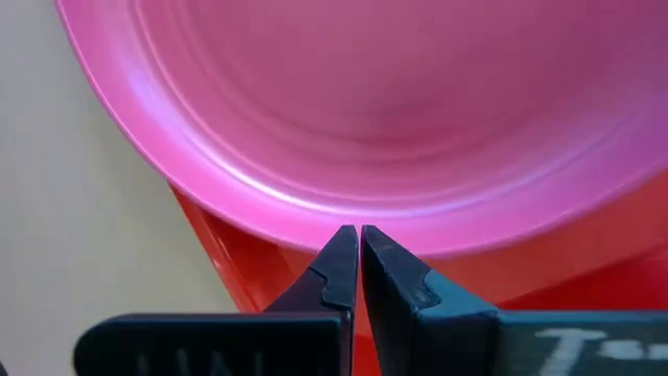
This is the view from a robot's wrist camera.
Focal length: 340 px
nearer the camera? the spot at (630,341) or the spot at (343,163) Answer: the spot at (630,341)
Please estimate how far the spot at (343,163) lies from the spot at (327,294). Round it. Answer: 9 centimetres
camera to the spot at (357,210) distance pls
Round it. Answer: 14 centimetres
